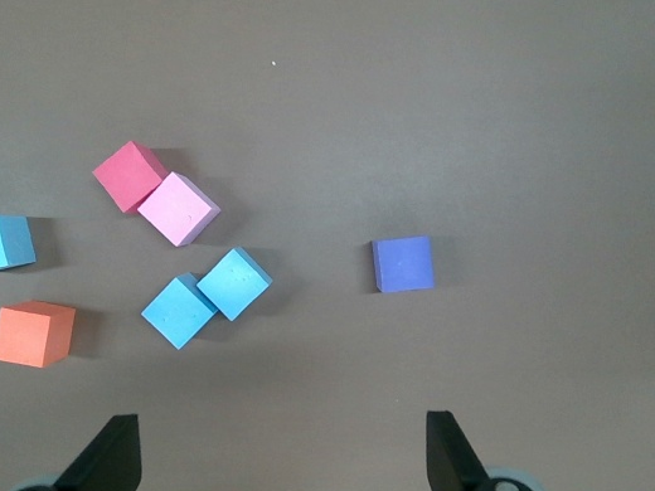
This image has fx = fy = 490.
If we cropped this photo down to only its right half, would the light blue block at <179, 311> still be in it? No.
Which side edge, left or right, could the pink block at <179, 209> reach with the shorter sideways trip? Left.
Mirror this picture across its vertical midline: is the light blue block at <179, 311> now right or left of centre? Right.
